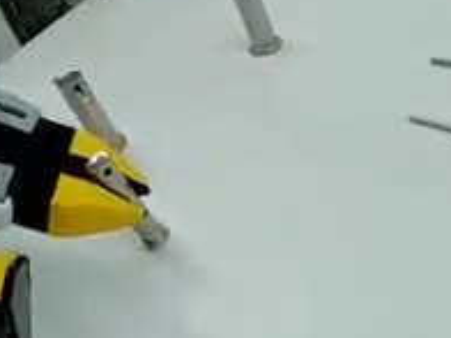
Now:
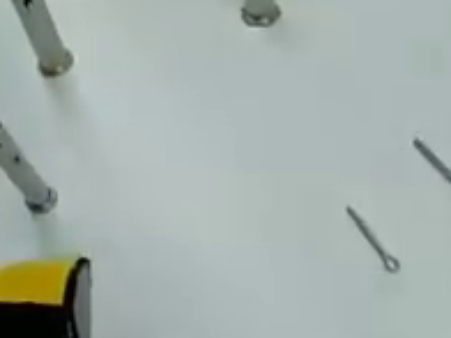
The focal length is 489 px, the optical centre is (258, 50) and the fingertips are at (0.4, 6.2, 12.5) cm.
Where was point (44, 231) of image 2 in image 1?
[165, 257]
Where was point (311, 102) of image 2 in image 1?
[340, 76]
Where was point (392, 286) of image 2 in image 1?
out of view
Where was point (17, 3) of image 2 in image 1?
[65, 90]
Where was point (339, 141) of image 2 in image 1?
[376, 86]
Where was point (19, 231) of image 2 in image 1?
[143, 271]
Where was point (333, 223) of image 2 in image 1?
[404, 132]
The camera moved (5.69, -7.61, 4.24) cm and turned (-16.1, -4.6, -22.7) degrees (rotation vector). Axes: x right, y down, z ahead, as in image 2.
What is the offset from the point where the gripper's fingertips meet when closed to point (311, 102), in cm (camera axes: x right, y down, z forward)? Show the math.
Same point in image 1: (340, 76)
Lens distortion: small
Corrected for the turn = (340, 76) rotated by (16.1, 4.6, 22.7) degrees = (392, -21)
Shift in y = -21 - 102 = -123 px
Pixels from centre = -21 - 50 = -71 px
Depth = (focal length × move down - pixels from centre × move ahead) / shift = (489 × (-7.61) - (-71) × 4.24) / (-123) = (-3721.29 - (-301.04)) / (-123) = -3420.25 / (-123) = 27.8 cm
Right of the camera = (x - centre x) × depth / focal length = (311 - 258) × 27.8 / 489 = 3.0 cm
Down from the camera = (y - centre y) × depth / focal length = (102 - 50) × 27.8 / 489 = 3.0 cm
Offset = (right, down, depth) - fingertips = (3.0, 3.0, 27.8) - (0.4, 6.2, 12.5) = (2.6, -3.2, 15.3) cm
Between the fingers? no
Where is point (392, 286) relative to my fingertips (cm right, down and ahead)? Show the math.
Same point in image 1: out of view, so can't triangulate
Depth ≈ 19.4 cm
Right of the camera ≈ 6.0 cm
Down from the camera ≈ 10.5 cm
Offset = (right, down, depth) - fingertips = (6.0, 10.5, 19.4) - (0.4, 6.2, 12.5) = (5.6, 4.3, 6.9) cm
Between the fingers? no
